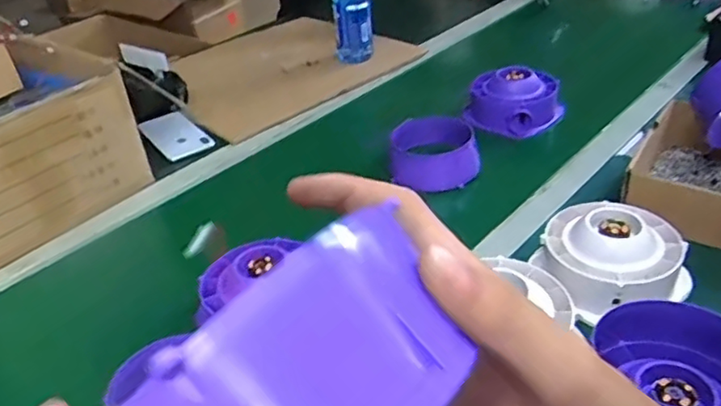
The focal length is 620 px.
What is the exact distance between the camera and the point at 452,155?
0.809 m

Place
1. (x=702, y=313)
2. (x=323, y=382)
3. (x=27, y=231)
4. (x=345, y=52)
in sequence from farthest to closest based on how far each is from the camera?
(x=345, y=52), (x=27, y=231), (x=702, y=313), (x=323, y=382)

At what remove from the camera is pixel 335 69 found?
122.2cm

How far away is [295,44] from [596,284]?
2.817 feet

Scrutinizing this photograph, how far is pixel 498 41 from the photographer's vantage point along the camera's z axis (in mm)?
1431

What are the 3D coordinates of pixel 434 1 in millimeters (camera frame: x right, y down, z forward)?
(180, -490, 1496)

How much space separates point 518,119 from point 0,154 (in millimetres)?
676

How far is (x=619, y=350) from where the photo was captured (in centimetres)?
50.2

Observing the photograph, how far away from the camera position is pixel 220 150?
934mm

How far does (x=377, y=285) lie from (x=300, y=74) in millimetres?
1108

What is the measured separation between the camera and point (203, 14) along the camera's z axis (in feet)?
8.162

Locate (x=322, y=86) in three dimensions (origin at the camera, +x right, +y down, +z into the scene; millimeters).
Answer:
(-77, -234, 1234)

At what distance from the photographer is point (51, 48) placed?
872 millimetres

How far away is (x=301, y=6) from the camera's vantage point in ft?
5.148

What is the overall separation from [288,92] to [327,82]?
0.086 meters

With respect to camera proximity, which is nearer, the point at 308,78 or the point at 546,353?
the point at 546,353

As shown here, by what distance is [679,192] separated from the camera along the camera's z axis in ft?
2.071

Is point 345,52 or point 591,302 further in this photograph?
point 345,52

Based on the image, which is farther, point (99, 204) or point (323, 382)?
point (99, 204)

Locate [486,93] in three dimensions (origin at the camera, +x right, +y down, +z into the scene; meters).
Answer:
(0.191, -0.165, 0.930)

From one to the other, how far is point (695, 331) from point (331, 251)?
1.320 feet

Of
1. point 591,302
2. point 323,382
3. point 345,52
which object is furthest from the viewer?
point 345,52

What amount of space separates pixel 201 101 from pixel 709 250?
953mm
